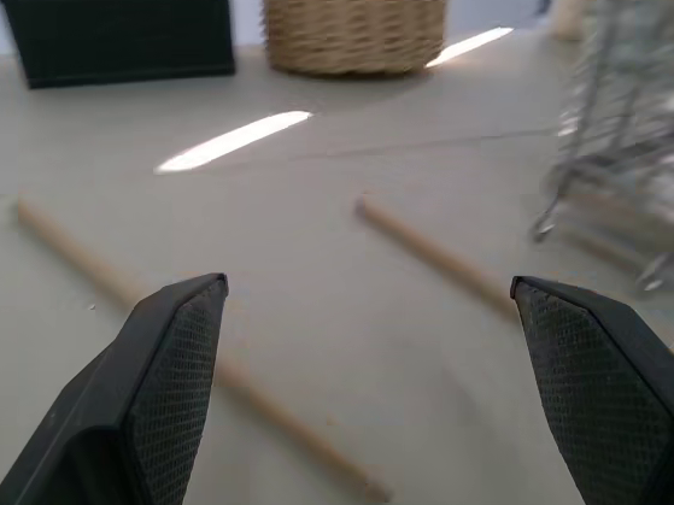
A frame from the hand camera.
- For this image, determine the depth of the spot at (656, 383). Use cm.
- Close to 6.3cm.
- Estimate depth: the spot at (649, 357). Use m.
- Roughly 0.067m from the viewpoint.
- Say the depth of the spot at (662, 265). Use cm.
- About 20.3cm from the camera.
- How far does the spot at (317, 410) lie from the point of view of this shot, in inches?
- It's 5.6in away.
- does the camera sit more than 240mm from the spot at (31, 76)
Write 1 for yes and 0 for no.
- 1
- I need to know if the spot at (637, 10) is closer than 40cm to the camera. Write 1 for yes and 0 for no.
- 1
